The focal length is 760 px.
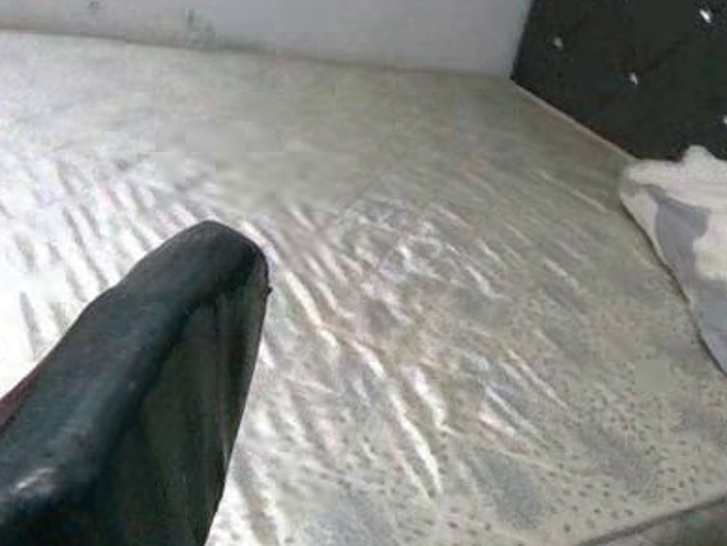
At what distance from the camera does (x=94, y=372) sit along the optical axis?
0.226 ft

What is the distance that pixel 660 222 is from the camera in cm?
117.2

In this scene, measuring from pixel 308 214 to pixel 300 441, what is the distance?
1.433ft

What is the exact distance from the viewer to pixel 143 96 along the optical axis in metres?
1.303

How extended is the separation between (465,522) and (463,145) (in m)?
0.937

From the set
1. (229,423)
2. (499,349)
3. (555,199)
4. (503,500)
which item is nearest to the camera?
(229,423)

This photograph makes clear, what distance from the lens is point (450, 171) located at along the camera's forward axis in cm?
132.1

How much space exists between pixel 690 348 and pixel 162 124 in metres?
0.847

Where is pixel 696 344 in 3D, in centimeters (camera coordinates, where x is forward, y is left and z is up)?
(97.1, -43.9, -9.5)

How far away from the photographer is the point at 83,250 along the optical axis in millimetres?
872

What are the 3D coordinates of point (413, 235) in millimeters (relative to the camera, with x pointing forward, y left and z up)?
(1076, -71, 53)

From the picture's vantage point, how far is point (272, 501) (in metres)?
0.627

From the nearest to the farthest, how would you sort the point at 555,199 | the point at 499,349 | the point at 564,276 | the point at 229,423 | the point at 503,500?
the point at 229,423
the point at 503,500
the point at 499,349
the point at 564,276
the point at 555,199

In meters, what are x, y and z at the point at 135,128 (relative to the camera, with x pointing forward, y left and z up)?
(1.185, 0.338, 0.218)

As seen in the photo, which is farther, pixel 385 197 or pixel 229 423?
pixel 385 197

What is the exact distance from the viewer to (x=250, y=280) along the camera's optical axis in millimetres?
97

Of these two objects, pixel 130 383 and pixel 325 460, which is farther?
pixel 325 460

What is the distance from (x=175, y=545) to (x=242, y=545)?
1.777 ft

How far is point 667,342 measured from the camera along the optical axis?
0.957m

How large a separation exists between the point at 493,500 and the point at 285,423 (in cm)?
19.6

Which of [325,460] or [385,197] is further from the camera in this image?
[385,197]

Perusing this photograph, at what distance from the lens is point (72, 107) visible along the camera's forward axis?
1.202 metres

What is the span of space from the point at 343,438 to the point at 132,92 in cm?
83.9
